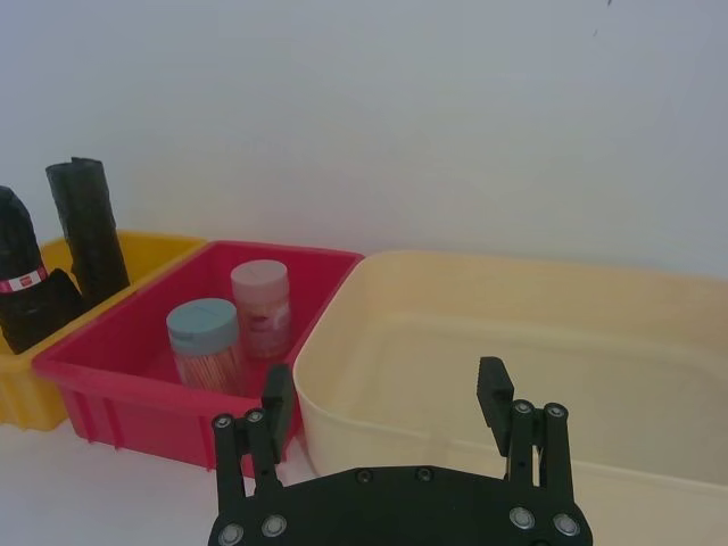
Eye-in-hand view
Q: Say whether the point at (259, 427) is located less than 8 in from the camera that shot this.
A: Yes
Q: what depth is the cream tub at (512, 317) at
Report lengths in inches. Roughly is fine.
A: 15 in
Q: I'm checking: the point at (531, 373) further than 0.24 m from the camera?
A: Yes
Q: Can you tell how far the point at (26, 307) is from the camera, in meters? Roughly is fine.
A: 0.32 m
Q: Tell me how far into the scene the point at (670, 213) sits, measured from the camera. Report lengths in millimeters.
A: 374 mm
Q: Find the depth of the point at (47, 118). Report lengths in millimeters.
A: 527 mm
